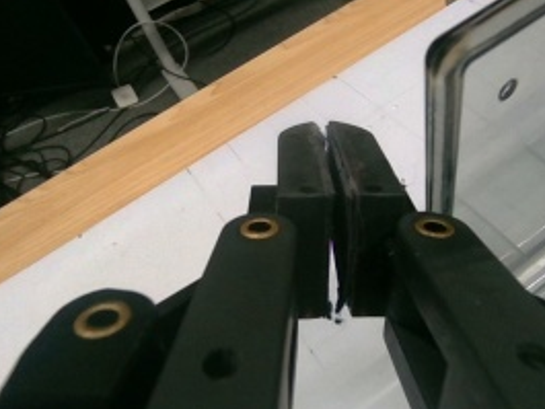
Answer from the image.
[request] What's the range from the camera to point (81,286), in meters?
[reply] Close to 0.263 meters.
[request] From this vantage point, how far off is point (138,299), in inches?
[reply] The depth is 2.7 inches.
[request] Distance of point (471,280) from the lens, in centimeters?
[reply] Point (471,280) sits about 6.4 centimeters away.
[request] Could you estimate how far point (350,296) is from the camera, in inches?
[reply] It's 3.6 inches away.
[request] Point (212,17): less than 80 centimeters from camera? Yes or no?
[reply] No.
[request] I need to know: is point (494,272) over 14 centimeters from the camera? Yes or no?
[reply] No.
